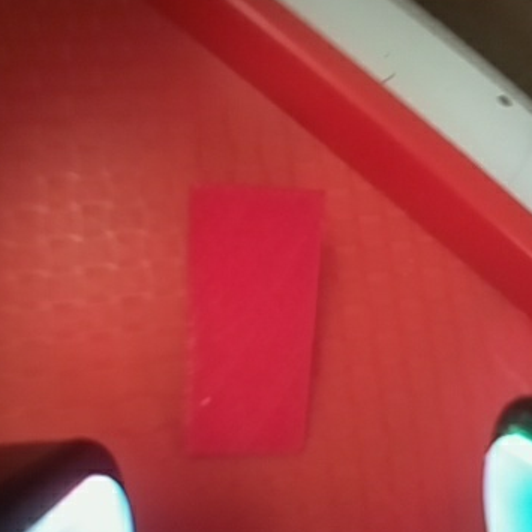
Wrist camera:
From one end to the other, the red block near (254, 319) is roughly 6.6 cm.
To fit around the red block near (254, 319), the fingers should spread 3.1 cm.
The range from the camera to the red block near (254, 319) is 12.3 cm.
